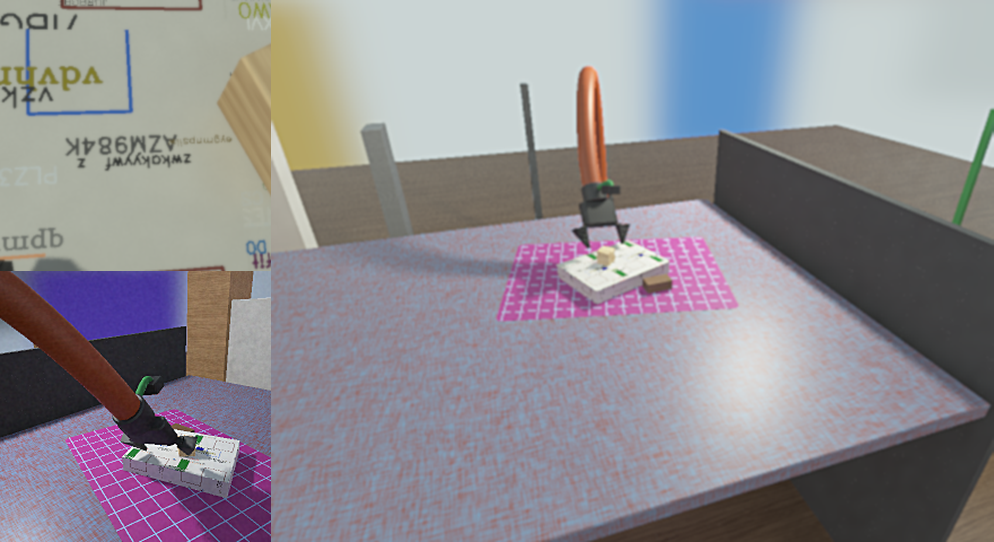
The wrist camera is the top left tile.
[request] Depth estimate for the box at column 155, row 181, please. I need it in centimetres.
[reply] The distance from the camera to the box at column 155, row 181 comes out to 15.3 cm.
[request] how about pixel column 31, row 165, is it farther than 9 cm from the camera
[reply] yes
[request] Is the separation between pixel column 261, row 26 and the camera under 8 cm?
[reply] no
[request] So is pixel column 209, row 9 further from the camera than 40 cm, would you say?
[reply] no
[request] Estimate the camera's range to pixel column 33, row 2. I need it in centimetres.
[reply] The distance from the camera to pixel column 33, row 2 is 16.7 cm.
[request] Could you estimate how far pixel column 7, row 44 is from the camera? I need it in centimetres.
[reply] The distance from the camera to pixel column 7, row 44 comes out to 16.3 cm.
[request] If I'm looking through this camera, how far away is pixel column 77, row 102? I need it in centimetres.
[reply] Seen from the camera, pixel column 77, row 102 lies at a depth of 15.9 cm.
